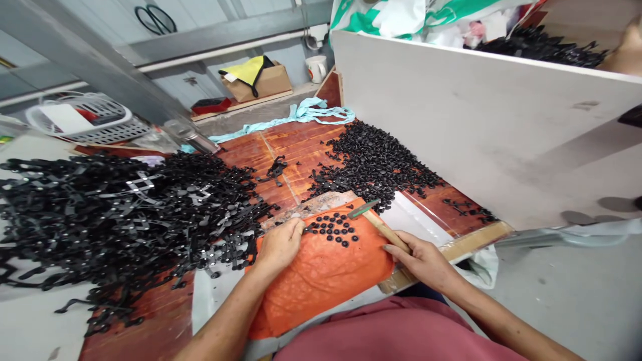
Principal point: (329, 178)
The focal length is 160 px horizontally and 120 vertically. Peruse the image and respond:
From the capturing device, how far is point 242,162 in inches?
22.75

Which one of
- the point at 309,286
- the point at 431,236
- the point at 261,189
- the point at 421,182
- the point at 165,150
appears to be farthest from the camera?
the point at 165,150

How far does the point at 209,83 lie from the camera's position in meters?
0.580

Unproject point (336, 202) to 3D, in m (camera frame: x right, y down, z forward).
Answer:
(0.018, 0.082, 0.401)

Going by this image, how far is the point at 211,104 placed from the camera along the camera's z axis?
1.841 ft

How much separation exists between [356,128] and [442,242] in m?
0.515

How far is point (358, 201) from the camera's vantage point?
15.39 inches

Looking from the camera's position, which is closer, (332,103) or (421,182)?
(421,182)

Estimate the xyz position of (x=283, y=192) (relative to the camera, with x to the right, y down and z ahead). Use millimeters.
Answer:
(-139, 55, 473)

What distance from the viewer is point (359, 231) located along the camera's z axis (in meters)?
0.347

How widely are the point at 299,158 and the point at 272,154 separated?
11.2cm

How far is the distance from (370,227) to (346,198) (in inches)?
4.22

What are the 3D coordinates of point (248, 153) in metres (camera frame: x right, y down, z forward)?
(-0.309, -0.130, 0.603)

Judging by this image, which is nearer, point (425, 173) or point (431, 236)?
point (431, 236)

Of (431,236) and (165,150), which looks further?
(165,150)

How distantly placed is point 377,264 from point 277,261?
0.190 meters

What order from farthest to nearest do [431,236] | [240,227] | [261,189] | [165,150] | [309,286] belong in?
[165,150] > [261,189] > [240,227] > [431,236] > [309,286]

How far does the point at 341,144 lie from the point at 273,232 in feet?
1.364

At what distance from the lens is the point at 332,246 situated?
33.7 centimetres

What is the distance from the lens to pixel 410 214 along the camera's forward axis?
0.376 metres

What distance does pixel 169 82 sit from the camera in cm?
50.6

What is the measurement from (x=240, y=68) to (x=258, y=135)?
27.7cm

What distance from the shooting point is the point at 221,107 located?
57.0 cm
